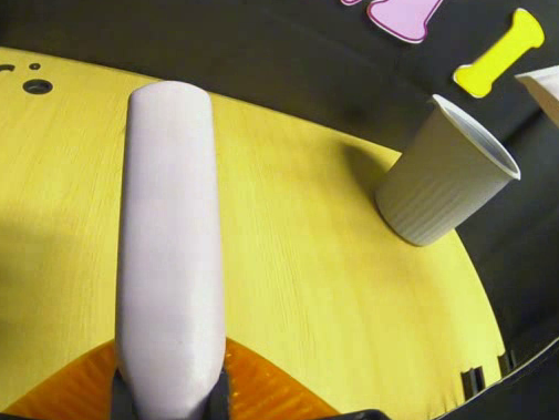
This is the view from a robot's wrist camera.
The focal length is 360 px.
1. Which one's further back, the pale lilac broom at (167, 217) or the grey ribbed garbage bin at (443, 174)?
the grey ribbed garbage bin
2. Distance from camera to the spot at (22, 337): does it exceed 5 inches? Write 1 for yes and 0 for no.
1
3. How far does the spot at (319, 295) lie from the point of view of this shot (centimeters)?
47.0 centimeters
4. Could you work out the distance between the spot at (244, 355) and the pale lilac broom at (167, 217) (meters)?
0.064 meters
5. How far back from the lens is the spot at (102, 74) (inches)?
22.8 inches
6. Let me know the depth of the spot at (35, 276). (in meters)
0.284 meters
